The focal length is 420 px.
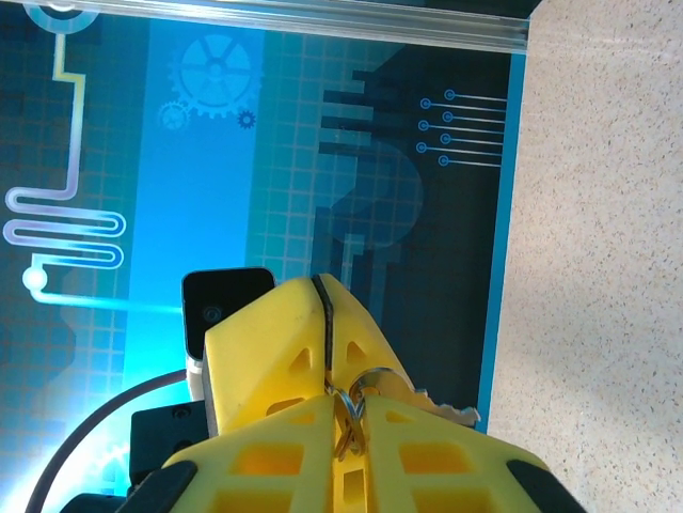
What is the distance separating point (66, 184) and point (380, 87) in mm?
546

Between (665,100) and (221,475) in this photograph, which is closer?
(221,475)

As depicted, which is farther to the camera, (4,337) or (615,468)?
(4,337)

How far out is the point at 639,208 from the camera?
35.0 cm

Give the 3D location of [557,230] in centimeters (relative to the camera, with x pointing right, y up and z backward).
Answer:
(24.8, 3.5, -48.1)

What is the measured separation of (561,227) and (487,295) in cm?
25.4

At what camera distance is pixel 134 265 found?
0.694 metres

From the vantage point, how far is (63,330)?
695mm

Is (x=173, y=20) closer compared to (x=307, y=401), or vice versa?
(x=307, y=401)

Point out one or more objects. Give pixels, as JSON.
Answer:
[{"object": "key", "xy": [443, 406]}]

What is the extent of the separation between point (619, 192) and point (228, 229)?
0.546 metres

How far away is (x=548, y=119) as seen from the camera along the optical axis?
53.1 cm

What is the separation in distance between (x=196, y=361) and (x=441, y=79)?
0.665 m

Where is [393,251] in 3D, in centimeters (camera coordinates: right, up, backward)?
(8.4, 1.5, -70.5)

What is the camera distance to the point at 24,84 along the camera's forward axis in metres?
0.681

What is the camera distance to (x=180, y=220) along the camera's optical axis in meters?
0.694

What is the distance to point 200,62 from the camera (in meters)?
0.687

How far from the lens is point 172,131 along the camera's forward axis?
2.263 feet
